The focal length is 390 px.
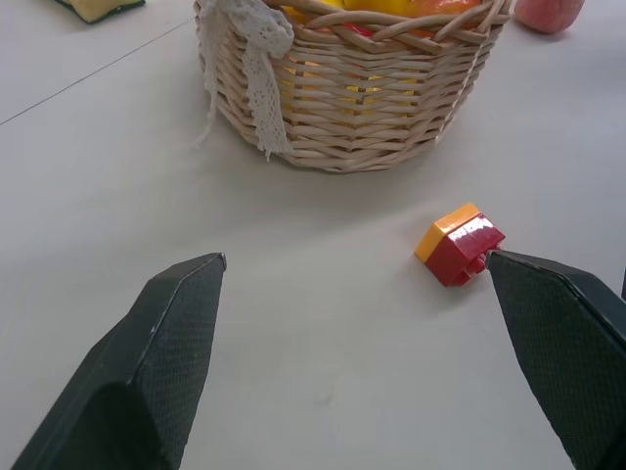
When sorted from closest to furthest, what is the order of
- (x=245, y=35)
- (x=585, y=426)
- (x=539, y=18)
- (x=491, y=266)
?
(x=585, y=426) < (x=491, y=266) < (x=245, y=35) < (x=539, y=18)

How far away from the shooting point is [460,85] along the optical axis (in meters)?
0.242

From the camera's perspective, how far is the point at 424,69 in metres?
0.212

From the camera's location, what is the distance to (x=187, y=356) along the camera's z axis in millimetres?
72

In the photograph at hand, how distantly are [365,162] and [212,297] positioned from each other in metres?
0.188

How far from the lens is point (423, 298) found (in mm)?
222

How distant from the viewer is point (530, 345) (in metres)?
0.082

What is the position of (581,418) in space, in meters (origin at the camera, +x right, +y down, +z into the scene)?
(0.047, 0.032, 0.067)

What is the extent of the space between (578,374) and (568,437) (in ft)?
0.041

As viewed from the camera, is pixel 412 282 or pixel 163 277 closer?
pixel 163 277

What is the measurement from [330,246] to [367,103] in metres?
0.087

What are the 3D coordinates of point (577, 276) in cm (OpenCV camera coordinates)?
(5.1, 0.8, 7.4)

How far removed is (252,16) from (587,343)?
0.648ft

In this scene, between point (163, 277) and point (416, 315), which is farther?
point (416, 315)

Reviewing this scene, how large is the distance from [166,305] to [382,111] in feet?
0.640

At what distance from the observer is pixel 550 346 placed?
0.246ft

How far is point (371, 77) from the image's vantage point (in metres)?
0.212

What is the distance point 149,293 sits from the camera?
71 mm

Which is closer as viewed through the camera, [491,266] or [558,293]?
[558,293]

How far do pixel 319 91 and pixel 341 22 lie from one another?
0.134ft

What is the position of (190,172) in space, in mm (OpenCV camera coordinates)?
(-85, -44, 266)

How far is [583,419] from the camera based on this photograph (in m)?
0.066

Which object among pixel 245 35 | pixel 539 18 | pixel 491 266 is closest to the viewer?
pixel 491 266
